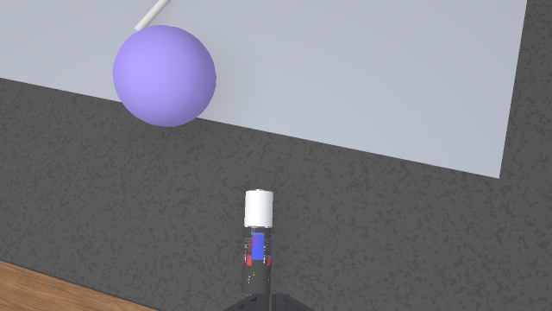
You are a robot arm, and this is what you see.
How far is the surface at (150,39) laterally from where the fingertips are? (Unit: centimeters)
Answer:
Looks like 7.3 cm to the left.
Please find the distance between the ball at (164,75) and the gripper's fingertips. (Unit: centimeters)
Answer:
It measures 14.6 cm.
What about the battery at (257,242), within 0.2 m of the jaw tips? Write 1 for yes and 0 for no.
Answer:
1
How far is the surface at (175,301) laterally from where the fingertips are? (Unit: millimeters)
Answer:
66 mm to the left.
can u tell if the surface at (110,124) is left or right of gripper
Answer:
Should be left.
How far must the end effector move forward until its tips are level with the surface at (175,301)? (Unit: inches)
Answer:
I'd say 4.5 in.
